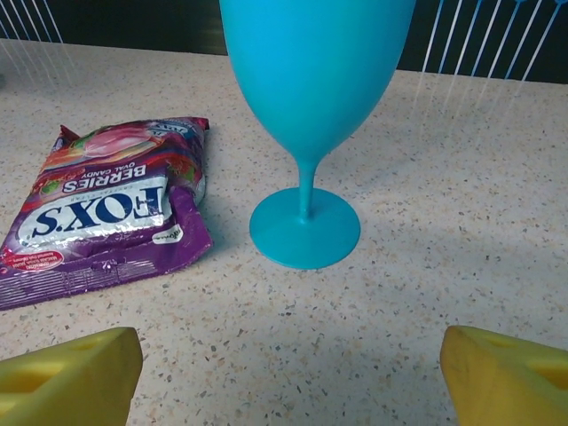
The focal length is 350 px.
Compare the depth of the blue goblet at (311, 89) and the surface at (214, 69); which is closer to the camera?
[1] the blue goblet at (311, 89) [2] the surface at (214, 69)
1
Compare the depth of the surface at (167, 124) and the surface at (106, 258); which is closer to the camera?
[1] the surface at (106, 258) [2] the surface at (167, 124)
1
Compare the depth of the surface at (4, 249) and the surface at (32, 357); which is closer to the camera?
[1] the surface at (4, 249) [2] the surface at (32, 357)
2
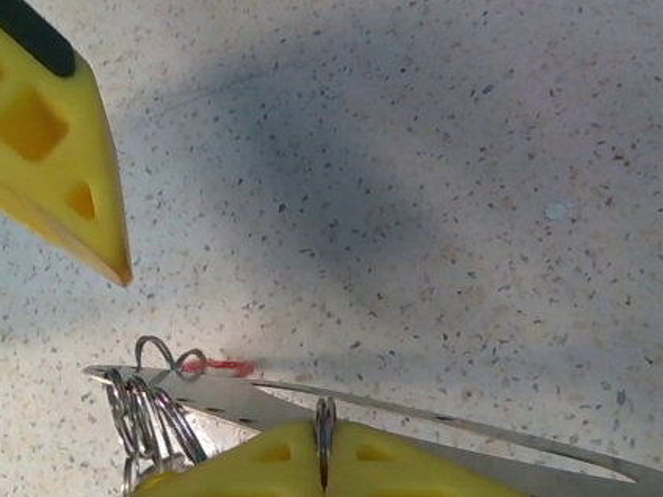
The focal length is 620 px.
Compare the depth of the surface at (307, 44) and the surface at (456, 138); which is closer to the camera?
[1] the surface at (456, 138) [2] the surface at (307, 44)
1
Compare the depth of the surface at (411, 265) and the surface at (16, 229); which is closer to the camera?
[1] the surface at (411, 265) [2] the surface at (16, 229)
1
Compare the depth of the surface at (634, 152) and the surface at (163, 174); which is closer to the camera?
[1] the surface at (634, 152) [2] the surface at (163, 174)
1
